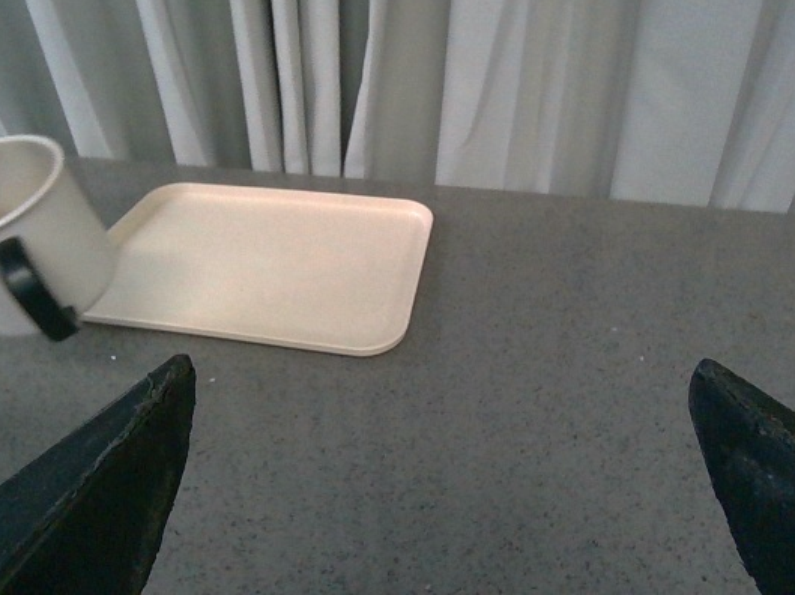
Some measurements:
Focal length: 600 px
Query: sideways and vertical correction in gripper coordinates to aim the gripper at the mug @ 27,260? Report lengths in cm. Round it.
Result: left 22 cm; down 11 cm
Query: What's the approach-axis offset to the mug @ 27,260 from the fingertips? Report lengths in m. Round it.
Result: 0.22 m
